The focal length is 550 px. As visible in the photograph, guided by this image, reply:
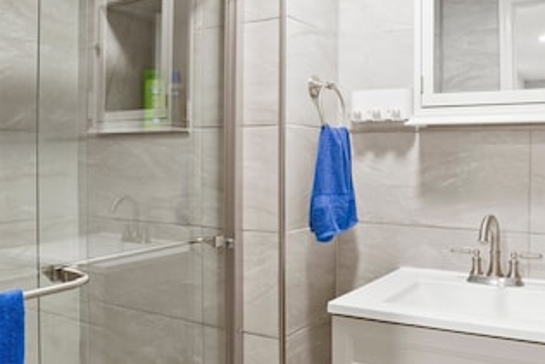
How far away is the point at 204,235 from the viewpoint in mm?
1606

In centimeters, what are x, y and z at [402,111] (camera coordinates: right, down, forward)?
(43, -23, 176)

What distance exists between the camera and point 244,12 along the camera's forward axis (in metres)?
1.66

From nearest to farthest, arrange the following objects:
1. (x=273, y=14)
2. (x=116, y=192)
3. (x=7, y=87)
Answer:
1. (x=7, y=87)
2. (x=116, y=192)
3. (x=273, y=14)

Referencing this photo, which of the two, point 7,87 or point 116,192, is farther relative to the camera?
point 116,192

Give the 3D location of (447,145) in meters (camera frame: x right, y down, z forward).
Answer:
(0.57, -0.12, 1.72)

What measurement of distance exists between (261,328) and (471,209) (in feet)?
2.46

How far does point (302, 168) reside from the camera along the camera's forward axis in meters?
1.72

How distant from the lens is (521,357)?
122 centimetres

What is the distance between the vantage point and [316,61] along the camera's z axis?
5.84ft

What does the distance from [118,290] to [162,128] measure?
0.42 meters

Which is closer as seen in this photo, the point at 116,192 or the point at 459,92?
the point at 116,192

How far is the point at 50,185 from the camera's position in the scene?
1.21 metres

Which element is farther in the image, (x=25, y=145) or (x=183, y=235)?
(x=183, y=235)

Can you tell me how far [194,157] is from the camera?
1.56 m

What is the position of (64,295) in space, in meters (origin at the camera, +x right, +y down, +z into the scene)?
(-0.45, 0.24, 1.24)

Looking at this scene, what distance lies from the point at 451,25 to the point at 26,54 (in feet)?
3.88

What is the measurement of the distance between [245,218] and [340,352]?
0.48 meters

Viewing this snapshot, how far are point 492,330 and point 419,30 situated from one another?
3.06ft

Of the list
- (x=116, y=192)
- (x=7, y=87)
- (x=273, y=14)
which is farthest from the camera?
(x=273, y=14)

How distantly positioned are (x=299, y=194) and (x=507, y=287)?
2.23ft

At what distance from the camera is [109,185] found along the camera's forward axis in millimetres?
1320

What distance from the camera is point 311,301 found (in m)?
1.80
